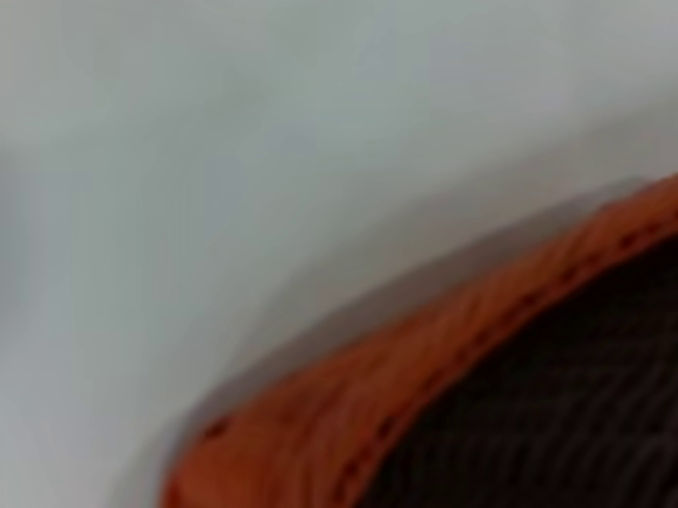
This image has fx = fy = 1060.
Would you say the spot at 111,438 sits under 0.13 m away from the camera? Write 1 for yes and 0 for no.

0

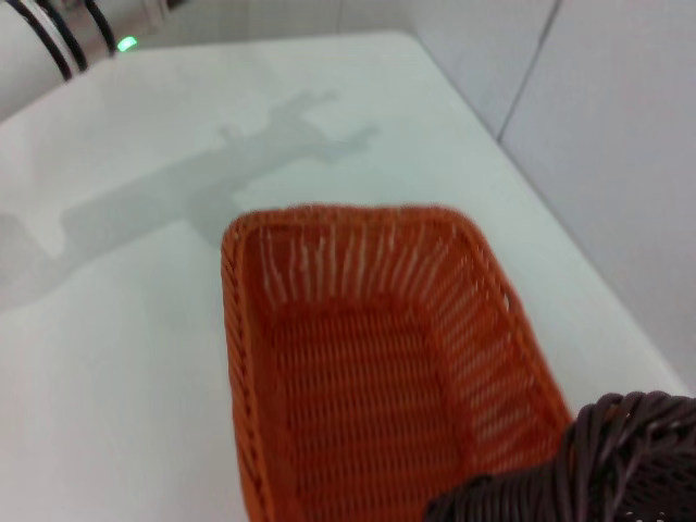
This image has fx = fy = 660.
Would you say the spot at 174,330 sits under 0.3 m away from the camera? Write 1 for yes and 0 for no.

0

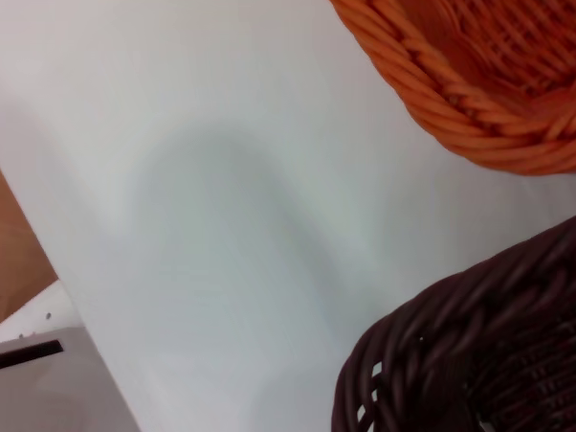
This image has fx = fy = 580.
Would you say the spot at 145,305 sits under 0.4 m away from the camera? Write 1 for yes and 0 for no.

1

